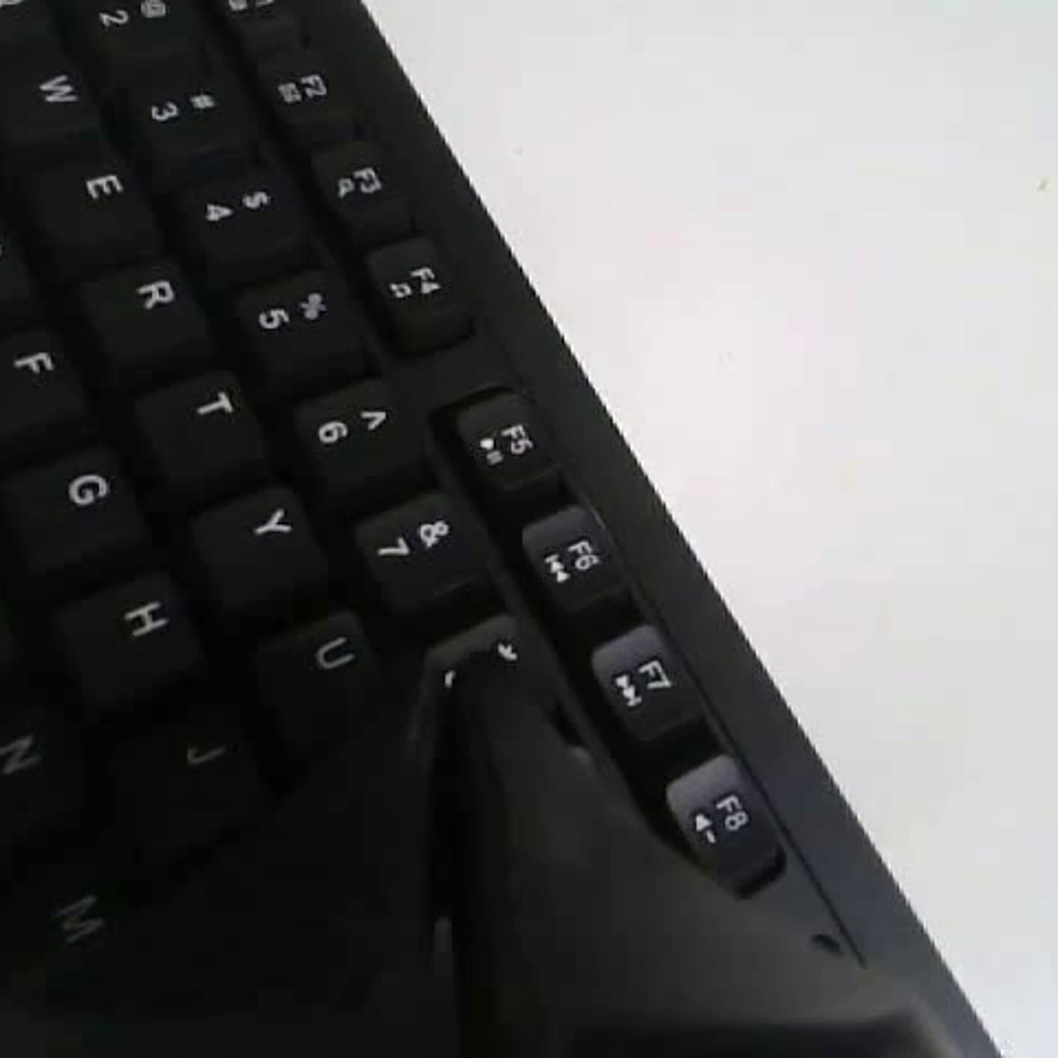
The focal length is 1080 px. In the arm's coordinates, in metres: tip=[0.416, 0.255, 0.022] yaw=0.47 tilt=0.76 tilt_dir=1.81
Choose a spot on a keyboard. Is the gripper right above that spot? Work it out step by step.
Keyboard: pixel (166, 413)
Going straight down, the gripper lands at: (420, 802)
Gap right in the picture ≈ -0.035 m
Gap up in the picture ≈ 0.048 m
Picture right, in the arm's axes = (cos(yaw), sin(yaw)) = (cos(0.47), sin(0.47)) = (0.892, 0.453)
Picture up, in the arm's axes = (-sin(yaw), cos(yaw)) = (-0.453, 0.892)
Move = gap right × picture right + gap up × picture up = -0.035 × (0.892, 0.453) + 0.048 × (-0.453, 0.892) = (-0.053, 0.027) m
Goal = tip + move = (0.416, 0.255) + (-0.053, 0.027) = (0.363, 0.282) m
Distance to move = √((-0.053)² + 0.027²) = 0.059 m
Lined up (within 0.02 m)? 0.059 ≥ 0.02, so no
